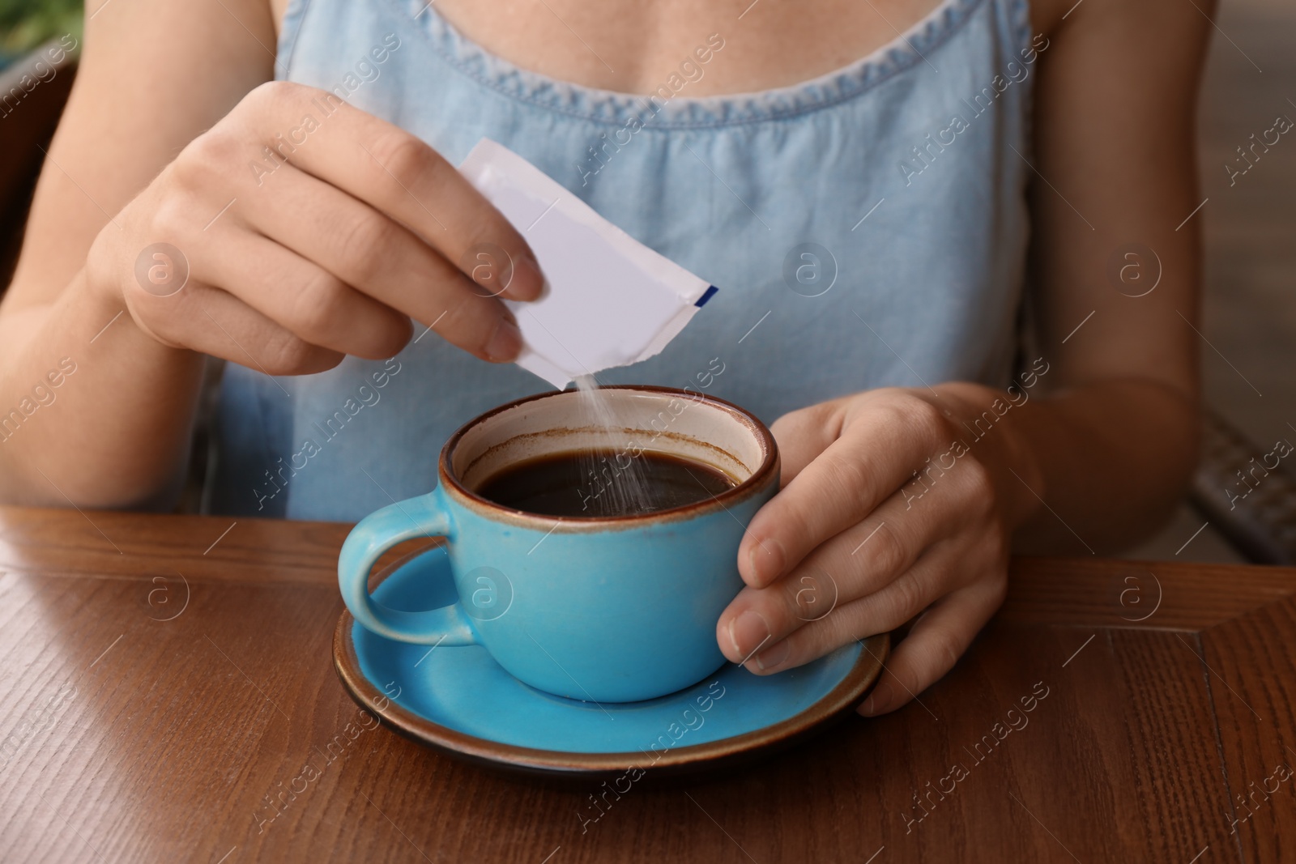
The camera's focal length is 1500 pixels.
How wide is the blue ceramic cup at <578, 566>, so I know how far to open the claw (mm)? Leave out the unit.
79
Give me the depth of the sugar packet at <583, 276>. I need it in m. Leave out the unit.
0.412
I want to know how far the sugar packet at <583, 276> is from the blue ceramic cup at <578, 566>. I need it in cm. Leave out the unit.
8.9
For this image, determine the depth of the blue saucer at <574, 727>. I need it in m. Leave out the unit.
0.381
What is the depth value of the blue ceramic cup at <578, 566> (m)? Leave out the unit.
0.364
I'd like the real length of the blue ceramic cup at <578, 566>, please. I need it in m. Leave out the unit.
0.112
